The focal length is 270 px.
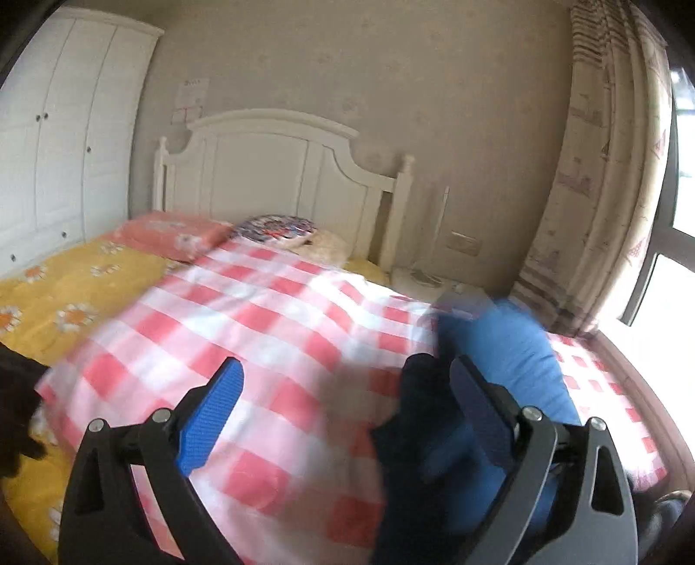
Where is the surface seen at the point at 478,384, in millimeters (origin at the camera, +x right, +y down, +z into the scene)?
(50, 37, 89)

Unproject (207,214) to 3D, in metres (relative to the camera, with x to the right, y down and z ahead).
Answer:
(-0.806, -0.416, 1.355)

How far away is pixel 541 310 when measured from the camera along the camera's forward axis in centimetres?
94.6

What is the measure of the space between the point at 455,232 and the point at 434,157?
38.6 centimetres

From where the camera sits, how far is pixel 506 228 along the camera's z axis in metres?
1.181

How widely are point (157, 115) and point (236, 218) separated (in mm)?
969

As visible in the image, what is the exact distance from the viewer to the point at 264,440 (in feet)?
0.788

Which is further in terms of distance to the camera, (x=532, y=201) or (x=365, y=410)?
(x=532, y=201)

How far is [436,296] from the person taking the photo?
1070mm

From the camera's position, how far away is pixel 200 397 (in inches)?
3.10

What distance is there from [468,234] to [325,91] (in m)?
1.001

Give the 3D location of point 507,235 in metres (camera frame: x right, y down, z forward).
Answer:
(0.822, -0.262, 1.196)

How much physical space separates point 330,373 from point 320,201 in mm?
1041

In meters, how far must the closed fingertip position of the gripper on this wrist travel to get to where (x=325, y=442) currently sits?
0.206

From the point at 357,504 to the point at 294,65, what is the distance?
1.561 m

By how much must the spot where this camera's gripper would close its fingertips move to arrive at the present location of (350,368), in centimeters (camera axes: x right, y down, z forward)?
(0.5, 9.4, 27.7)

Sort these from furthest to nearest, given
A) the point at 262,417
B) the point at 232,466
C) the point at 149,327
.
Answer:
the point at 149,327, the point at 262,417, the point at 232,466

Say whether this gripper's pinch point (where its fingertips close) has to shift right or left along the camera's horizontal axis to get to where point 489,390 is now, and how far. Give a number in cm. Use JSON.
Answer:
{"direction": "right", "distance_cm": 5.2}

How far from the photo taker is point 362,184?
1.194m

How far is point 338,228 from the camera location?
4.271 ft

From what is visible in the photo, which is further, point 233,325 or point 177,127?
point 177,127

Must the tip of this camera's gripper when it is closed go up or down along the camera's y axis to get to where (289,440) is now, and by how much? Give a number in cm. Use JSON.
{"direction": "down", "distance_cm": 13.3}

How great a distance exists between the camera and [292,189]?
124.9 centimetres

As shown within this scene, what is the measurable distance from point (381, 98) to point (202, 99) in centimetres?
99.5

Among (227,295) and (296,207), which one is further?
(296,207)

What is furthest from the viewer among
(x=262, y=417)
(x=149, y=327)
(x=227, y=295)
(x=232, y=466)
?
(x=227, y=295)

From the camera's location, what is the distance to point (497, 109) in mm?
940
